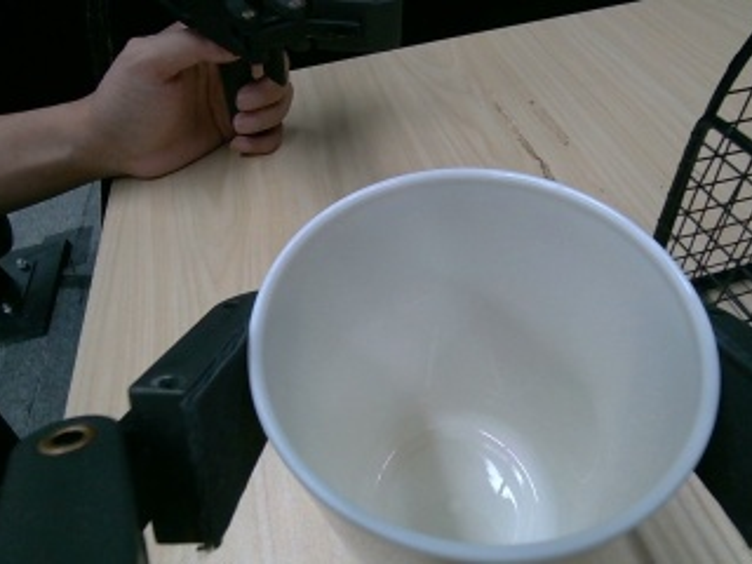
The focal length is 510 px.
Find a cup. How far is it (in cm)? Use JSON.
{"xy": [480, 377], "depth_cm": 12.5}
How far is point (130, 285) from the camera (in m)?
0.27
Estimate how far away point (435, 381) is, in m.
0.13
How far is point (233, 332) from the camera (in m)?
0.07
